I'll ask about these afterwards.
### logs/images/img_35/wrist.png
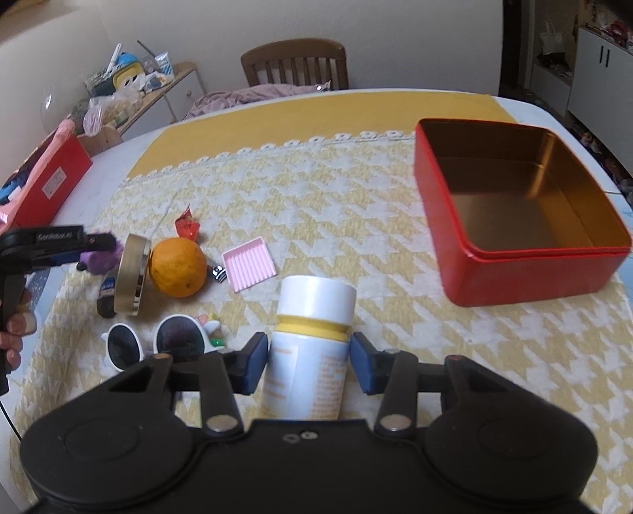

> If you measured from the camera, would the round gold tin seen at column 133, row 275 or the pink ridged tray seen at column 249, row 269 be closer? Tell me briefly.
The round gold tin is nearer the lens.
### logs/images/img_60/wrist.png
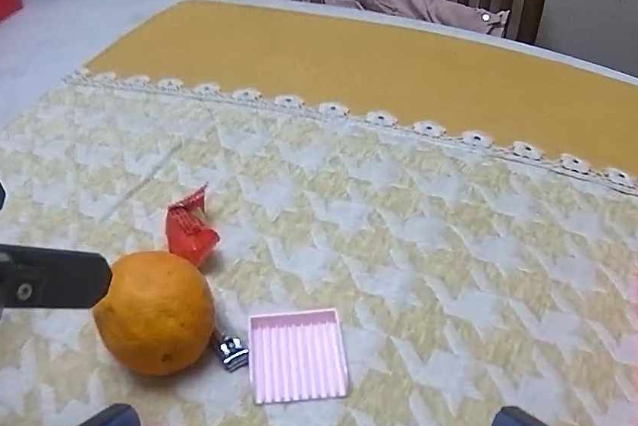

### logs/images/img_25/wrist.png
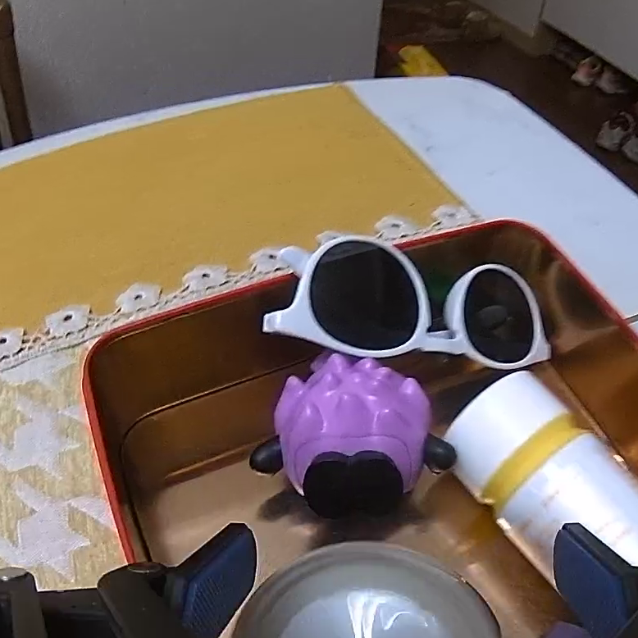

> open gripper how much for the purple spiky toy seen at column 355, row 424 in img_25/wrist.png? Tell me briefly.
The purple spiky toy seen at column 355, row 424 in img_25/wrist.png: about 5.0 cm.
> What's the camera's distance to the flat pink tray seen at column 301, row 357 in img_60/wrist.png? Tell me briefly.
Its depth is about 25.9 cm.
